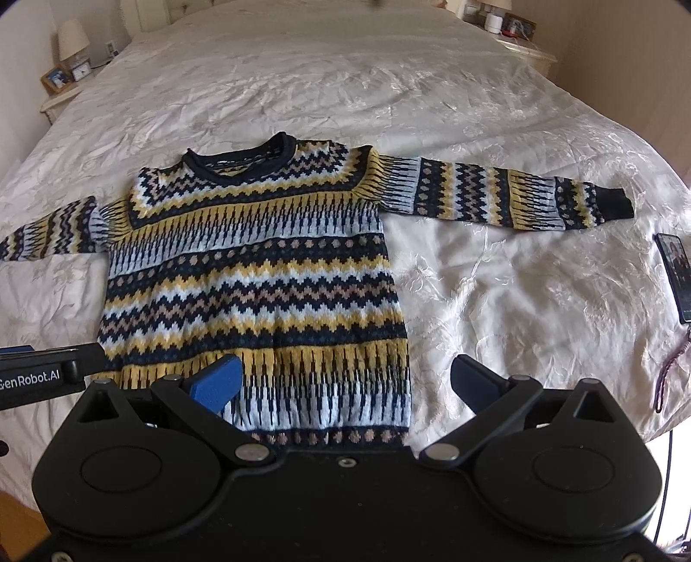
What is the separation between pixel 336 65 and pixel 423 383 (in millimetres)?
805

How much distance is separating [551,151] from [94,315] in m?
0.755

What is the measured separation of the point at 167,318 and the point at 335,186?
0.952 feet

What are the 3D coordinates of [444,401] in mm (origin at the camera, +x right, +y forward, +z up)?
(99, 308, -124)

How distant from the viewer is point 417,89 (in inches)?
25.65

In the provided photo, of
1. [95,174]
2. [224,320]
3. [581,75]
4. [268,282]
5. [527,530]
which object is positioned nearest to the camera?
[527,530]

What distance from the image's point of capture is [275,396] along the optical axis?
303mm

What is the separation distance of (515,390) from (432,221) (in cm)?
37.1

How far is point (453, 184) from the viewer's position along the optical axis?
450 millimetres

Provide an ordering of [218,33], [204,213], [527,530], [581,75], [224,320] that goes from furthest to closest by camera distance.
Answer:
1. [581,75]
2. [218,33]
3. [204,213]
4. [224,320]
5. [527,530]

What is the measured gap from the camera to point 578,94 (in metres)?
1.490

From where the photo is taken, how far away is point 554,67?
59.84 inches

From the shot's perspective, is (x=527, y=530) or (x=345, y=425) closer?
(x=527, y=530)

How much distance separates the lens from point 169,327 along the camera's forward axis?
1.075ft

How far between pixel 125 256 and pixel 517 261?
544 mm

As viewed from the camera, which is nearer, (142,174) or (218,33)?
(142,174)

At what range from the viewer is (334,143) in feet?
1.638

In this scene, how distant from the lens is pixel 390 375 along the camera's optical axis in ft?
1.027

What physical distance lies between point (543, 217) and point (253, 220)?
1.372ft

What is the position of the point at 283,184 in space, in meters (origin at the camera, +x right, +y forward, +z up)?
(-0.097, 0.457, 0.143)

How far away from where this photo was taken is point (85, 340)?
31.0 centimetres

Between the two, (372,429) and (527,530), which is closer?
(527,530)

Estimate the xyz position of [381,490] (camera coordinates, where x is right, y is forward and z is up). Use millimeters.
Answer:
(5, 47, -36)
